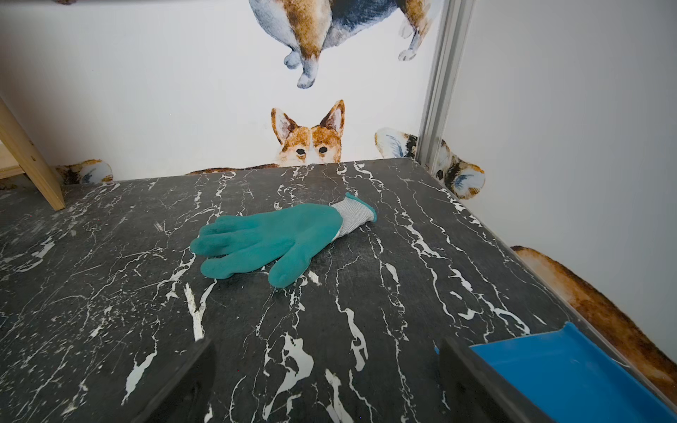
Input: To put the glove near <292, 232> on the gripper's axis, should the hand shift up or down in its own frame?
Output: Move down.
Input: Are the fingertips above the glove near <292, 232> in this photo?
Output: No.
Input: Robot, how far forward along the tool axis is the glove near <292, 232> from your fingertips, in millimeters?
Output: Close to 185 mm.
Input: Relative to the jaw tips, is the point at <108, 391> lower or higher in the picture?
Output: The point at <108, 391> is lower in the picture.
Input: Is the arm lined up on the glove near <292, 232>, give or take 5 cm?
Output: No
